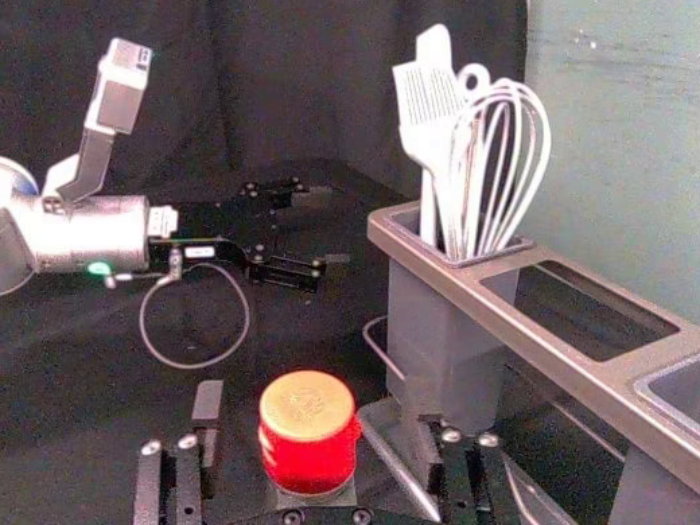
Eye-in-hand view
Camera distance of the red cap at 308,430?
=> 15.0 cm
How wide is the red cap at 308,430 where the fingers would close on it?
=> 3.0 cm
